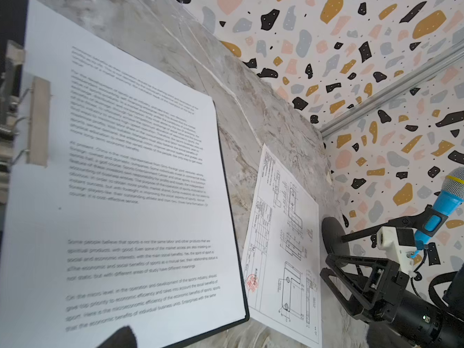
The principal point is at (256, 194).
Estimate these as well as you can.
Question: From the spot where the gripper fingertips meet, where is the white text page? I want three numbers in m, along the camera axes x forward, y left, z up.
Answer: (0.136, 0.125, 0.094)

Question: What would the camera-frame (x forward, y left, z up) coordinates of the red round stamp be, in m, if you shifted the origin to the gripper's fingertips?
Answer: (0.220, 0.000, -0.043)

Question: In m, what is the displacement from the camera's optical center to the metal clip? Use the axes x forward, y left, z up.
Answer: (0.170, 0.174, 0.052)

